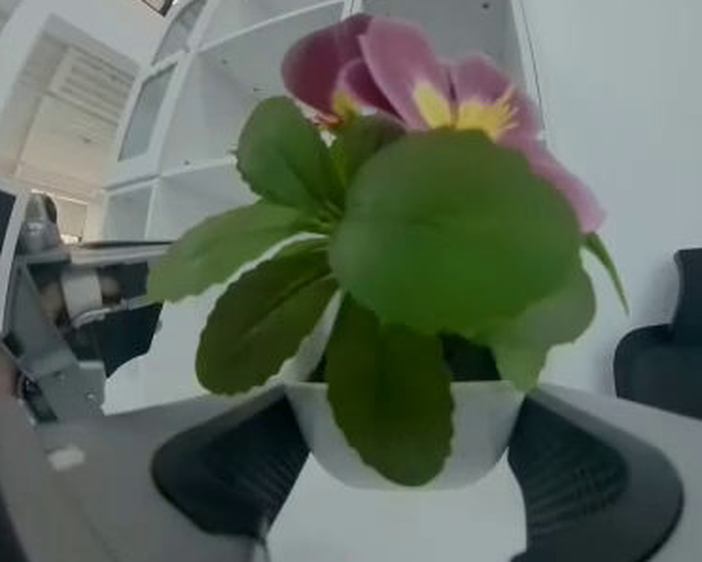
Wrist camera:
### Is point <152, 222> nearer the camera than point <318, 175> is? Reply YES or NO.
NO

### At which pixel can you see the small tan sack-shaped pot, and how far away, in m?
This photo doesn't show any small tan sack-shaped pot.

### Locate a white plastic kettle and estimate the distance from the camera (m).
This photo doesn't show any white plastic kettle.

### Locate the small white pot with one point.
<485, 430>

